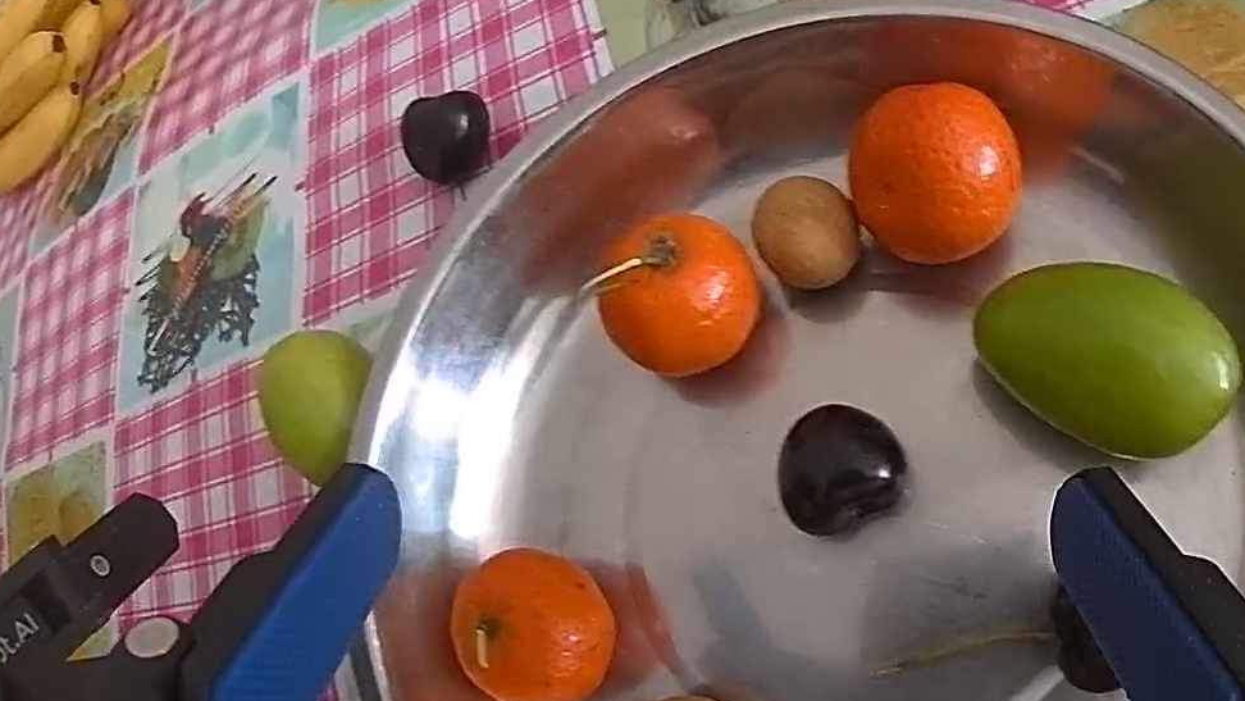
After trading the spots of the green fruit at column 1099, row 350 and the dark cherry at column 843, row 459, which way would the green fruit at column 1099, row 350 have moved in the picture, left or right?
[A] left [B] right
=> [A]
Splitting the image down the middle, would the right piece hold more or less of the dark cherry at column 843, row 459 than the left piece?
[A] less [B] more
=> [B]
